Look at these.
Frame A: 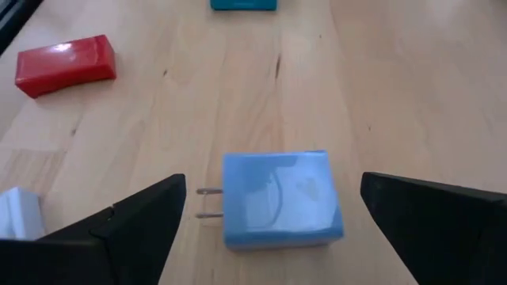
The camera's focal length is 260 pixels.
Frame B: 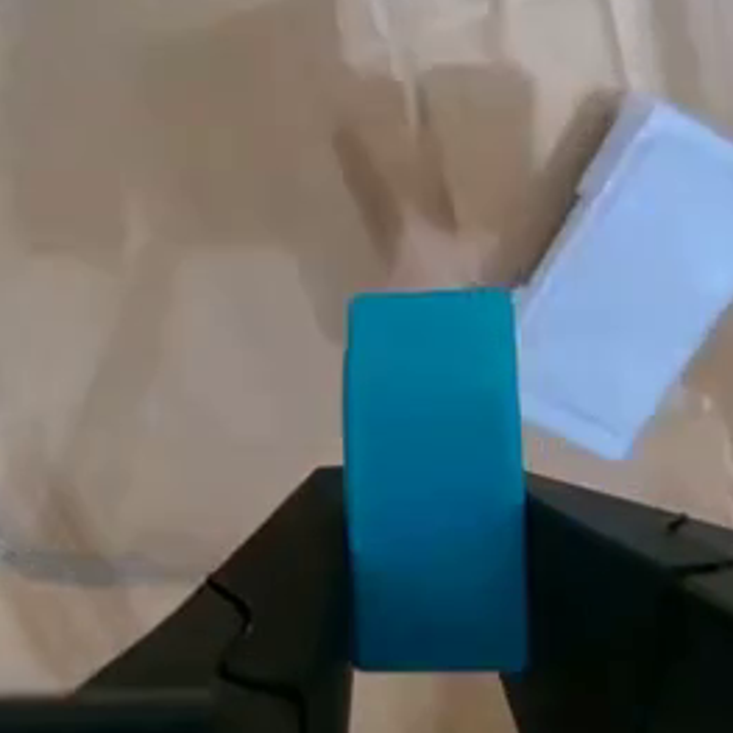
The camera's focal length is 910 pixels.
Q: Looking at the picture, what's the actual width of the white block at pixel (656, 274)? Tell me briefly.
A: Best guess: 35 mm.
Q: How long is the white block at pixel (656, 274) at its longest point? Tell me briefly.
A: Somewhere around 63 mm.
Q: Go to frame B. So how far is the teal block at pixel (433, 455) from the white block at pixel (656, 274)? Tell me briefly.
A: 98 mm or so.
